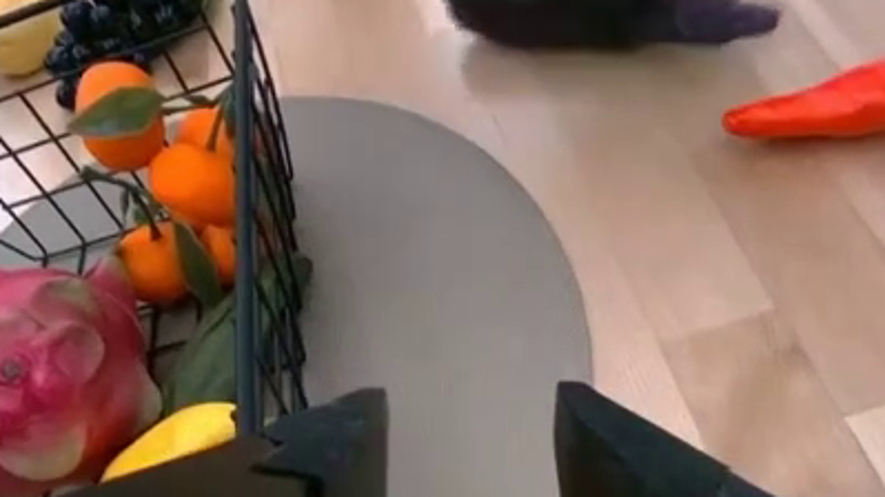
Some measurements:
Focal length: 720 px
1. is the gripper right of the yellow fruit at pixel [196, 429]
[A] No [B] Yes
B
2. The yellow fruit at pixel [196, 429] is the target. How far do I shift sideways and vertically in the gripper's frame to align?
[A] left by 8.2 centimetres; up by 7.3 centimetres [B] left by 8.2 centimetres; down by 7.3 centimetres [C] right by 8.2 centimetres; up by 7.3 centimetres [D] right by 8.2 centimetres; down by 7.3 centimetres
B
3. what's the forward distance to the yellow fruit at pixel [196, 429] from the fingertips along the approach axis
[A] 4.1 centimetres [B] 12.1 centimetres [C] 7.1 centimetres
B
